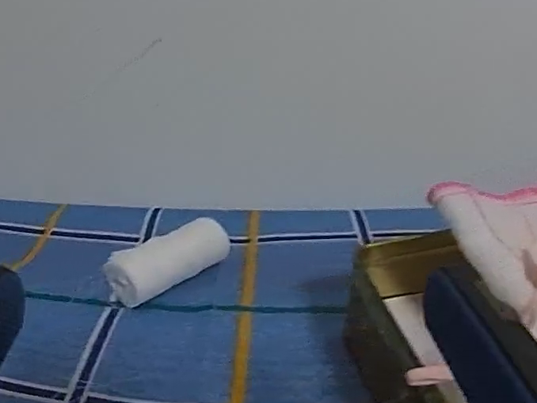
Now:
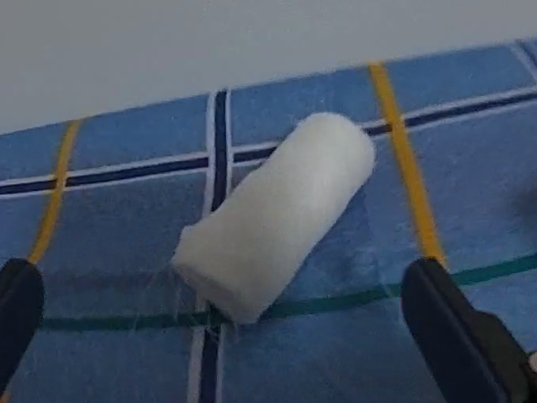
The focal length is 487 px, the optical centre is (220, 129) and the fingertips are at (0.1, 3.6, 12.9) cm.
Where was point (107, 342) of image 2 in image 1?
[52, 305]
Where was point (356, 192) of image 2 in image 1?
[214, 263]
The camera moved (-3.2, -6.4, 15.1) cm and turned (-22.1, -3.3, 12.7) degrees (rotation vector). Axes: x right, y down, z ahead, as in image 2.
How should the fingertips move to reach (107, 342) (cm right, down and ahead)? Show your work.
Same point in image 1: (52, 305)
Lens distortion: large, but it has little effect on this depth
With the camera's turn undone = (52, 305) rotated by (22.1, 3.3, -12.7) degrees = (112, 137)
Disparity in y = 137 - 342 = -205 px
Pixels from centre = 137 - 129 = 8 px
Depth = (focal length · move down - pixels from centre · move ahead) / disparity = (487 · (-6.4) - 8 · 15.1) / (-205) = (-3116.8 - 120.8) / (-205) = -3237.6 / (-205) = 15.8 cm
Right of the camera ≈ -4.0 cm
Down from the camera ≈ 7.6 cm
From the fingertips = (right, down, depth) - fingertips = (-4.0, 7.6, 15.8) - (0.1, 3.6, 12.9) = (-4.1, 4.0, 2.9) cm
Would closing now pinch that exact spot? no
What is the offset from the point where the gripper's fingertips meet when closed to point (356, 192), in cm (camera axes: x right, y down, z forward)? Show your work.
Same point in image 1: (214, 263)
Lens distortion: small
With the camera's turn undone = (214, 263) rotated by (22.1, 3.3, -12.7) degrees = (250, 68)
Disparity in y = 68 - 192 = -124 px
Pixels from centre = 68 - 129 = -61 px
Depth = (focal length · move down - pixels from centre · move ahead) / disparity = (487 · (-6.4) - (-61) · 15.1) / (-124) = (-3116.8 - (-921.1)) / (-124) = -2195.7 / (-124) = 17.7 cm
Right of the camera ≈ 5.1 cm
Down from the camera ≈ 2.4 cm
From the fingertips = (right, down, depth) - fingertips = (5.1, 2.4, 17.7) - (0.1, 3.6, 12.9) = (5.0, -1.2, 4.8) cm
Would closing now pinch that exact spot? no
